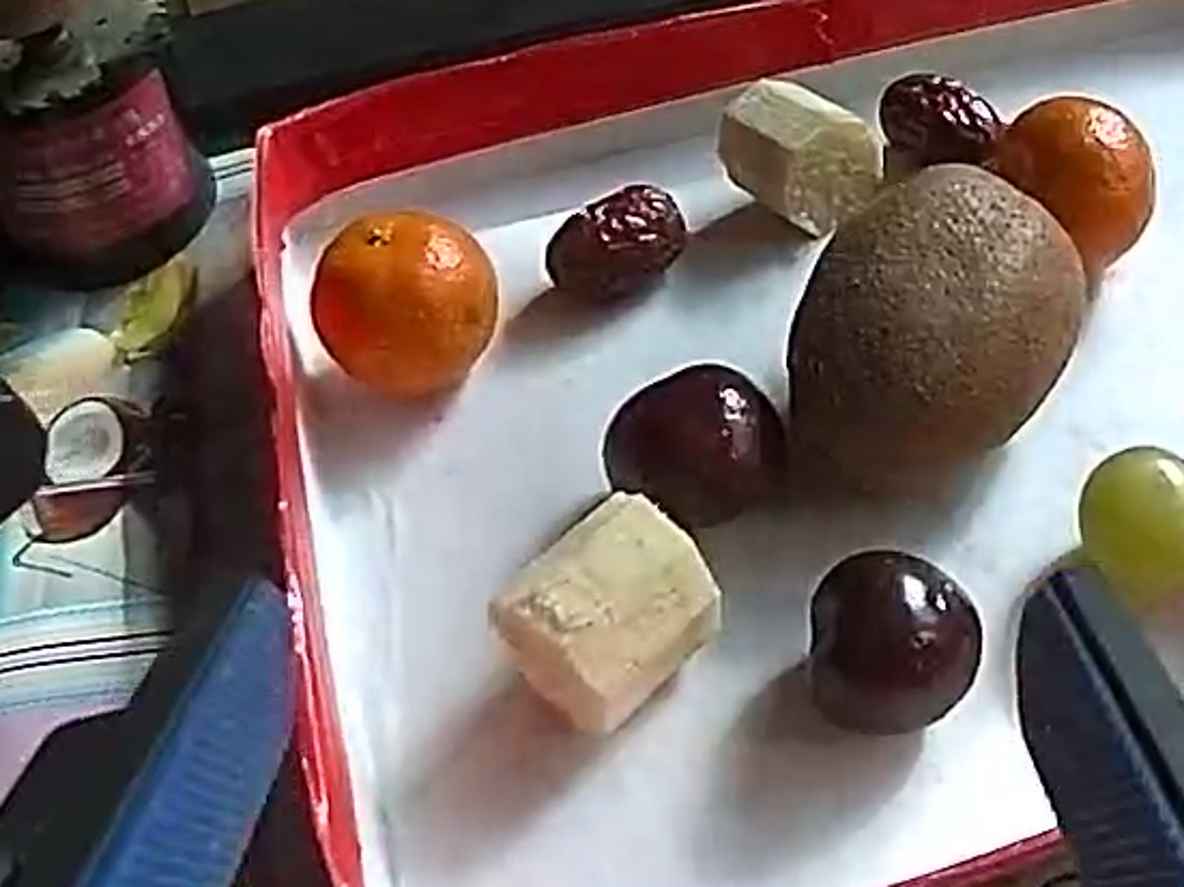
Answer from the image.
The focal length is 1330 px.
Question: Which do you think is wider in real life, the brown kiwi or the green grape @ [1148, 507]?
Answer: brown kiwi

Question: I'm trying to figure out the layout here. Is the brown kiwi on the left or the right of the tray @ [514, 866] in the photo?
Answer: right

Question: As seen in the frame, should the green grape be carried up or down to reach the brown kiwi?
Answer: up

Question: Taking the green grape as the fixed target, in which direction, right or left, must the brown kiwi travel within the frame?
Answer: right

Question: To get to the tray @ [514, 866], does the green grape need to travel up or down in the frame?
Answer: down

